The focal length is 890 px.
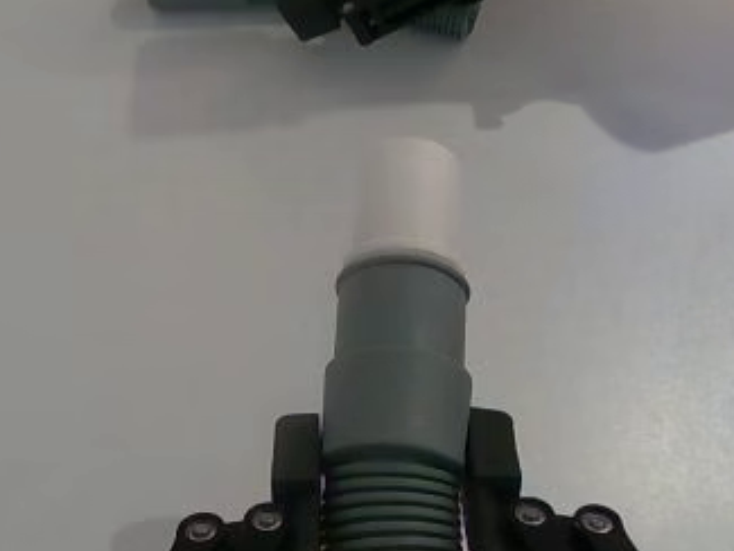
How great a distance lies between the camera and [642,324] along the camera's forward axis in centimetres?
29.0

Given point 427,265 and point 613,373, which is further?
point 613,373

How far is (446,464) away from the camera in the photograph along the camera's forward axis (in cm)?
15.9

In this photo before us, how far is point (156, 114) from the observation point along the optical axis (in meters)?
0.319

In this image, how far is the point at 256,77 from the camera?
33.7cm

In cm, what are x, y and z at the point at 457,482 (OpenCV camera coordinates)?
(1.6, 3.8, 16.0)

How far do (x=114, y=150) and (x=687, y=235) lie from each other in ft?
0.653

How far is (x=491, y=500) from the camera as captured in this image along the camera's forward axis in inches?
6.14

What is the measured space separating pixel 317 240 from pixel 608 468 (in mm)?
118

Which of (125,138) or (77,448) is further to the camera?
(125,138)

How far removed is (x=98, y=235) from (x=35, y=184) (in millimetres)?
29

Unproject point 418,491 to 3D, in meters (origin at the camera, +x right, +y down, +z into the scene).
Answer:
(0.009, 0.038, 0.156)

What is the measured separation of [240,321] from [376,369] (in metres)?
0.115

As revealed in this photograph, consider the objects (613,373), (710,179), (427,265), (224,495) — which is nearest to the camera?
(427,265)

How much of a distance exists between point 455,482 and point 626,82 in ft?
0.767

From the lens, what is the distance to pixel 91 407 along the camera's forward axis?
246 mm

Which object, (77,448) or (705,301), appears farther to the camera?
(705,301)

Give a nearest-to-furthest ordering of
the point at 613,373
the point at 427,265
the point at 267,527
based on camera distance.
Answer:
the point at 267,527, the point at 427,265, the point at 613,373

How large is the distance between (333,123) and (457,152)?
1.82 inches

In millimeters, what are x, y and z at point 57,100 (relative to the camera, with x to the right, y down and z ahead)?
(-108, -61, 313)

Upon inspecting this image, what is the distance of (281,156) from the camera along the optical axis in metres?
0.316

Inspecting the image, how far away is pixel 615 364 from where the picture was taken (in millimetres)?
281

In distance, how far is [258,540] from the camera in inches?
5.64
